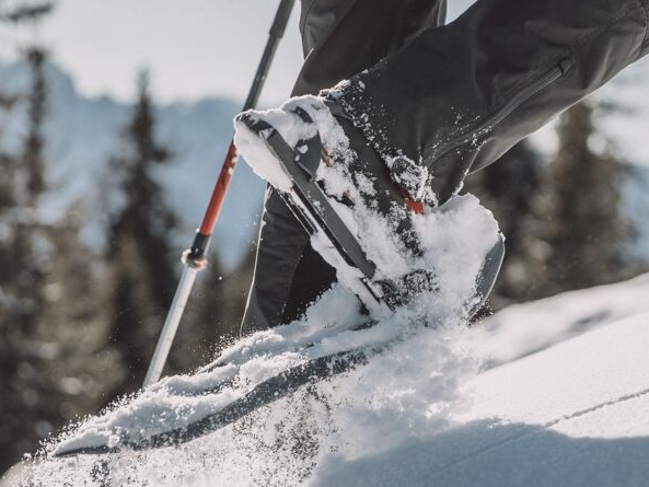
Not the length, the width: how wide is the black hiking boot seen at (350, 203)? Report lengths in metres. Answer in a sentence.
The physical width of the black hiking boot seen at (350, 203) comes out to 0.13 meters.
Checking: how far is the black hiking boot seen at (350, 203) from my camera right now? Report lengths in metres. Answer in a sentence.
Looking through the camera, the black hiking boot seen at (350, 203) is about 1.20 meters away.
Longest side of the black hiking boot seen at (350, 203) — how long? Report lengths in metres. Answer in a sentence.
At full length, the black hiking boot seen at (350, 203) measures close to 0.32 meters.
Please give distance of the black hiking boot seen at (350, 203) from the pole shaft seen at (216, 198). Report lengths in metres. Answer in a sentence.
distance from the black hiking boot seen at (350, 203) to the pole shaft seen at (216, 198) is roughly 0.63 meters
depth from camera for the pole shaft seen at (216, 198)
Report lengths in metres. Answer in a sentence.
In camera coordinates, the pole shaft seen at (216, 198) has a depth of 1.79 meters.
